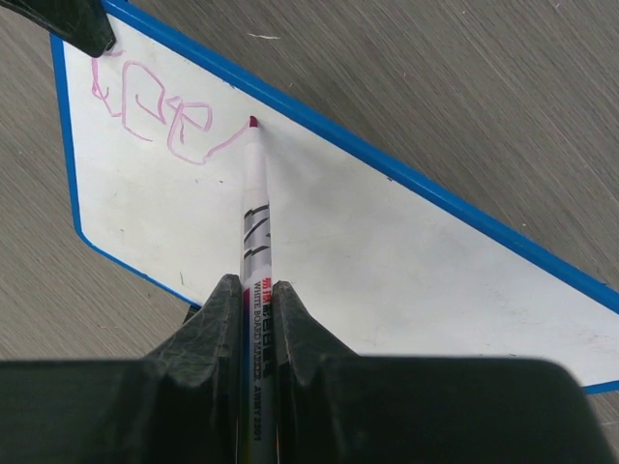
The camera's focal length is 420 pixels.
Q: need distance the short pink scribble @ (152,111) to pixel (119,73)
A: around 2.0 cm
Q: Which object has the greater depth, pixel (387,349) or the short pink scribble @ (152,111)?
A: pixel (387,349)
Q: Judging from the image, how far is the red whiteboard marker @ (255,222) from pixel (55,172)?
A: around 26.5 cm
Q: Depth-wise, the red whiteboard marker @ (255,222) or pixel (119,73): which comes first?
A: the red whiteboard marker @ (255,222)
